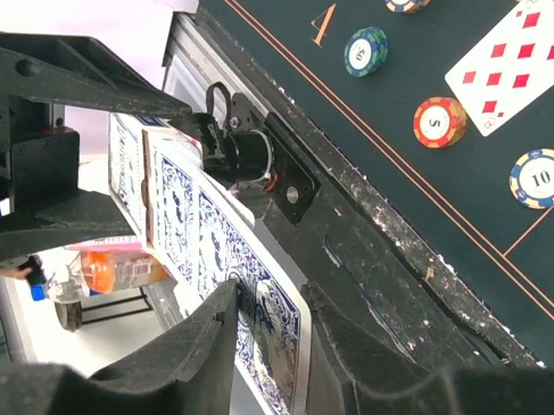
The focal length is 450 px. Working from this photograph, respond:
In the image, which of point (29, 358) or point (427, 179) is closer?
point (427, 179)

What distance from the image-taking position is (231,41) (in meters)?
0.619

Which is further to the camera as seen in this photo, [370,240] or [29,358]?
[29,358]

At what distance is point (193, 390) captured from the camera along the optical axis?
0.066 m

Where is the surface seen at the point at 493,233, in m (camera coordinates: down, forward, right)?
(0.021, 0.358, 0.174)

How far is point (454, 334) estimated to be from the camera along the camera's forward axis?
0.401m

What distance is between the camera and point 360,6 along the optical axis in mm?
438

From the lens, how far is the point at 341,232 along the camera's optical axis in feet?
1.639

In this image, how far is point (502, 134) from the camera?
0.345 m

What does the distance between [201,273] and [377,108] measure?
310 millimetres

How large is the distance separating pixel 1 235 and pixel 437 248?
0.335 meters

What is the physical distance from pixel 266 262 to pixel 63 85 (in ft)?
0.484

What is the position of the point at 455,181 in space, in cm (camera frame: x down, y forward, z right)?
(-2.2, 38.0, 15.1)

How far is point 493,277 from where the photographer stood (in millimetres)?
362

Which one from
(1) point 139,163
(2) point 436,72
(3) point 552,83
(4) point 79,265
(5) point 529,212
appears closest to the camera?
(1) point 139,163

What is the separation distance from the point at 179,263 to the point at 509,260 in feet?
0.895

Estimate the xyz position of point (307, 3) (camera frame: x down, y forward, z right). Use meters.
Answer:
(-0.221, 0.495, 0.033)

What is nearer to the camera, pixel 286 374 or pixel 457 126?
pixel 286 374

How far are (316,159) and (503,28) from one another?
234mm

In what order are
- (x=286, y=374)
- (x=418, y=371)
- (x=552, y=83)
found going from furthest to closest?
1. (x=552, y=83)
2. (x=286, y=374)
3. (x=418, y=371)

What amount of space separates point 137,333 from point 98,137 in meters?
1.845

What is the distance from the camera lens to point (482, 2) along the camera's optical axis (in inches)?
13.64

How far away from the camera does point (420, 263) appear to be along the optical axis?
1.406 feet
